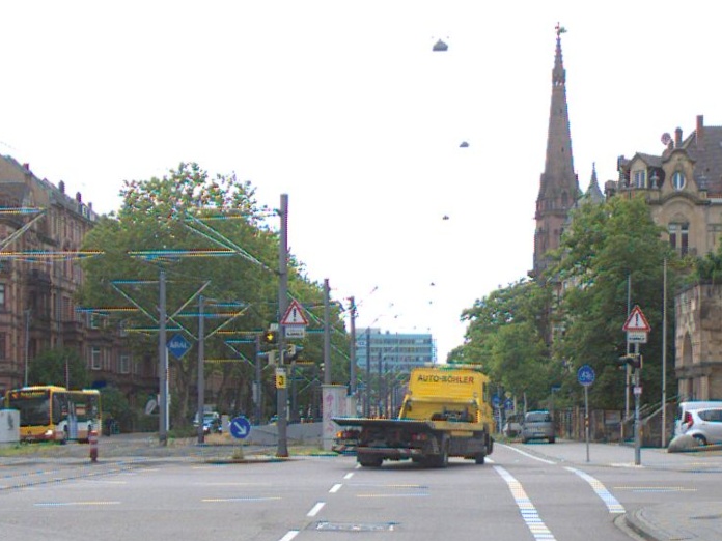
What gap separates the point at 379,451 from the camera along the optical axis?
41214 millimetres

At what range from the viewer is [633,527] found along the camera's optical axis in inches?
901

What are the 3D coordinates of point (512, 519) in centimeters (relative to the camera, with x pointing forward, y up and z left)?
(2373, -340, -218)

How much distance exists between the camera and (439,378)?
1917 inches

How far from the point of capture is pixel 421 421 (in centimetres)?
4139

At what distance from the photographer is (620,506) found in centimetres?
2681

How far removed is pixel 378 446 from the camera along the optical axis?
41594mm

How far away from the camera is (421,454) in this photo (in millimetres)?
41798

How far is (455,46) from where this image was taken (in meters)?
37.4

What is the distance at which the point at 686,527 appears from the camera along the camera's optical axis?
2140 centimetres

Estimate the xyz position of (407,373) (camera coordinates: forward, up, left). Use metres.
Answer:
(48.70, -2.86, -1.34)

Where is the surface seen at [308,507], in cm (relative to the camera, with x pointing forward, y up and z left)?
(2630, -356, 83)
